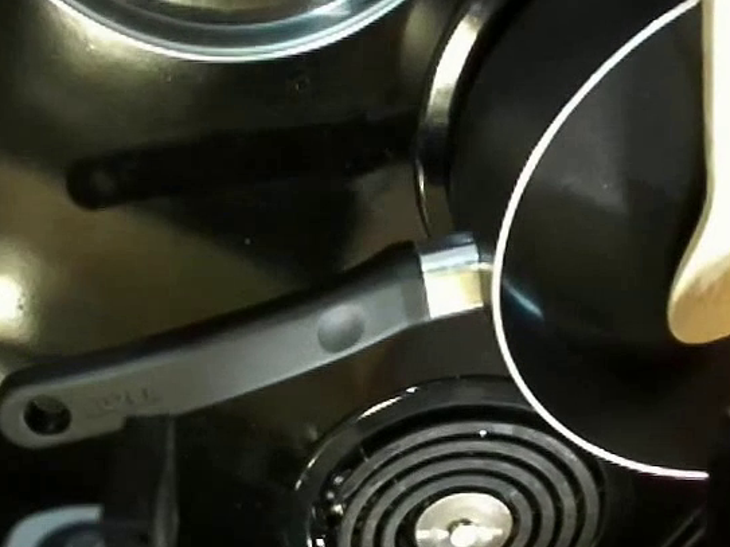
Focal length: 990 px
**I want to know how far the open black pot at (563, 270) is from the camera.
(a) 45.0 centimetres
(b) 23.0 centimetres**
(a)

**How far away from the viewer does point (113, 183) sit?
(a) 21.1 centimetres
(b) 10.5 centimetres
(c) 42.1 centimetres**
(c)

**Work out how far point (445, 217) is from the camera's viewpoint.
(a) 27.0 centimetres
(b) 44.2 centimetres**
(b)

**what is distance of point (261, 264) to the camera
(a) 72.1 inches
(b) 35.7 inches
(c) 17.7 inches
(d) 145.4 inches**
(c)

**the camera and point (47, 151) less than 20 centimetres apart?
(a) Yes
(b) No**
(b)

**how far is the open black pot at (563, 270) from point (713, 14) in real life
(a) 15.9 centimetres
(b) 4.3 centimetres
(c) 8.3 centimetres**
(a)

